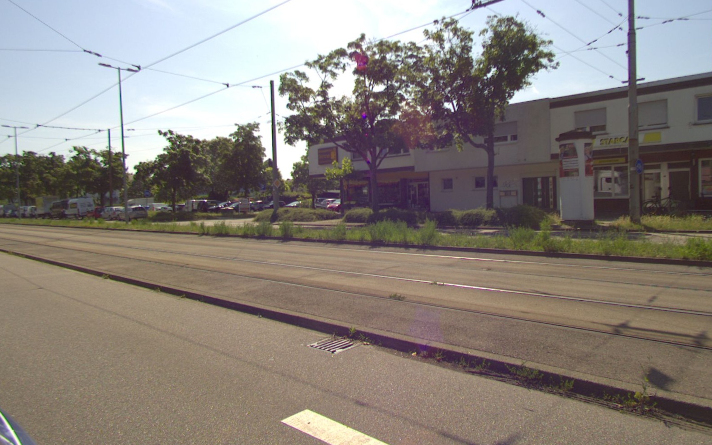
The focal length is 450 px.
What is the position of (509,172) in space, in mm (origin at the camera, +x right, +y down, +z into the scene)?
(10582, -3381, 30662)

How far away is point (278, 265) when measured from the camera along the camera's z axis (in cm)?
1101

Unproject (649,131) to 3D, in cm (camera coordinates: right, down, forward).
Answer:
(1560, -470, 2340)

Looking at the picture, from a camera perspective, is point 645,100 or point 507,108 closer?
point 645,100

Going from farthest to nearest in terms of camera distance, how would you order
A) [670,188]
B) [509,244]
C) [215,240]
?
[670,188] → [215,240] → [509,244]

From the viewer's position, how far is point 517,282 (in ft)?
24.7

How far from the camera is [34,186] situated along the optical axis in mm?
78396

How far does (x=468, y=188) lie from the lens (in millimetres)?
32925

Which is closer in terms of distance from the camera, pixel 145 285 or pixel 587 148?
pixel 145 285

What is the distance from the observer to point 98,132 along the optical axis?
81.9 feet

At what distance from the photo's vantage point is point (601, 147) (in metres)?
25.0

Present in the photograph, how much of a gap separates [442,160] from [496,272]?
79.1 ft

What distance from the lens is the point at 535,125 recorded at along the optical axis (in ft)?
89.6

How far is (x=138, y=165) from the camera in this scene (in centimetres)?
4665

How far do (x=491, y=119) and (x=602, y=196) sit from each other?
412 inches

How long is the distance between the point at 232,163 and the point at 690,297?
4545cm

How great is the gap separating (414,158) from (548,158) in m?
9.95

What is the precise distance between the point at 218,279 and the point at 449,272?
183 inches

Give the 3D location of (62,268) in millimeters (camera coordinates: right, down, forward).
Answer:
(-7961, 1201, 12550)

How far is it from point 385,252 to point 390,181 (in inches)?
1009

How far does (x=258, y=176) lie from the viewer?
48.9 m

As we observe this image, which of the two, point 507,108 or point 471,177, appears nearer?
point 507,108

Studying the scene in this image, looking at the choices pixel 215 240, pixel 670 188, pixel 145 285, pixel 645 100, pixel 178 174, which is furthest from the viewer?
pixel 178 174
